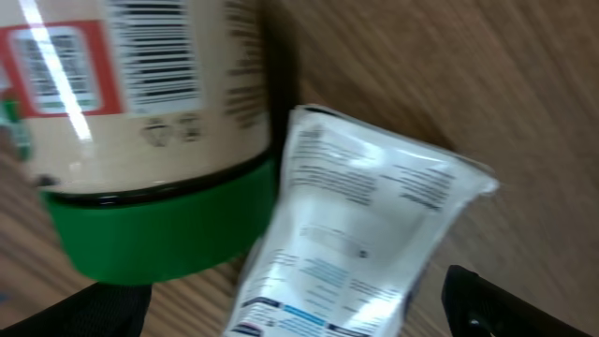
<question>What horizontal-and-vertical displacement aligns the gripper with the bottle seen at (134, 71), in cm?</question>
<answer>3.4 left, 6.3 up</answer>
<question>Is 3 centimeters more than the distance from the fingertips to the white packet? True or false?</question>
<answer>False.</answer>
<question>Work out how far left or right the green lid seen at (144, 243) is from the claw. (in cm)</question>
<answer>3.6 left</answer>
<question>the depth at the green lid seen at (144, 243), in cm? Number only.</question>
<answer>7.3</answer>
